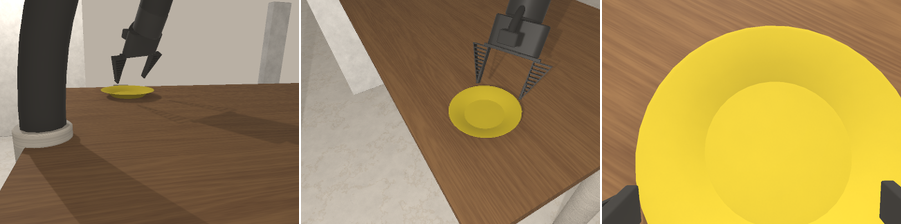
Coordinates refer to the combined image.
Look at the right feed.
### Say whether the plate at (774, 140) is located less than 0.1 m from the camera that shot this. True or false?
False

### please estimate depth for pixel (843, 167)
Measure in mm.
154

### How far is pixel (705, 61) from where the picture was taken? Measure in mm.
162

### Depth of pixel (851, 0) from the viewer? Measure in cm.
20.3

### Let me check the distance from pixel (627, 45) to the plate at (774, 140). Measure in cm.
12.1

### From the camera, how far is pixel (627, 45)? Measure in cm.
18.1

